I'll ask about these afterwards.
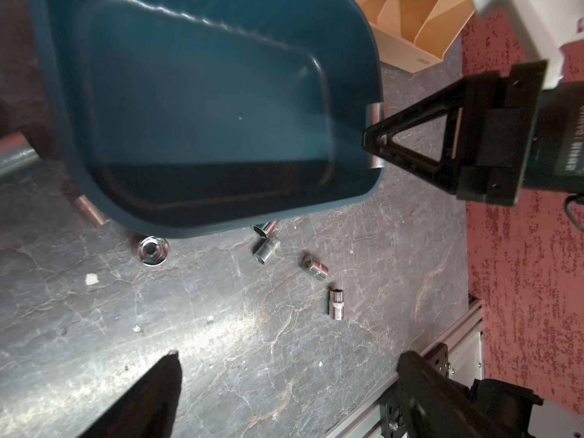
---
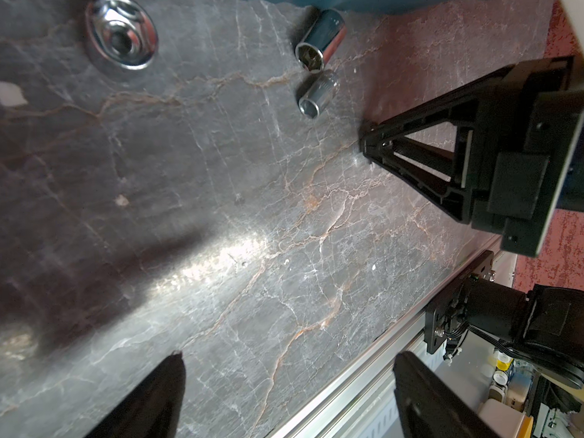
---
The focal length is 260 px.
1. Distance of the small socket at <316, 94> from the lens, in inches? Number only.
5.6
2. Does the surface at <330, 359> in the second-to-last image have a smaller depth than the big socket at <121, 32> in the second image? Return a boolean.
False
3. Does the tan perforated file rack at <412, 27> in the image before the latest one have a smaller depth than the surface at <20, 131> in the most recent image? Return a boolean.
False
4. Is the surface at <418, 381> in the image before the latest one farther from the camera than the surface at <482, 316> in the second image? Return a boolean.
False
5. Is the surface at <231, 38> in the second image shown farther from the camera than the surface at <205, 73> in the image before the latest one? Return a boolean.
False
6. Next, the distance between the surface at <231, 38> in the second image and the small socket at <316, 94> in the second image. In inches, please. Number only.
2.0
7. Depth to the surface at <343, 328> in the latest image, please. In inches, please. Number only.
8.7
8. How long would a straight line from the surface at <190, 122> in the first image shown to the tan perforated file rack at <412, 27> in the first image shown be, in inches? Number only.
11.8
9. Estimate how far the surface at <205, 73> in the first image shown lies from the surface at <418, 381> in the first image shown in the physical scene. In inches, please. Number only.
9.0
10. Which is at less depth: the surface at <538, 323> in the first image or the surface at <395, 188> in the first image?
surface at <395, 188> in the first image
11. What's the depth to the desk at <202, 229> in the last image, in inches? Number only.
5.1
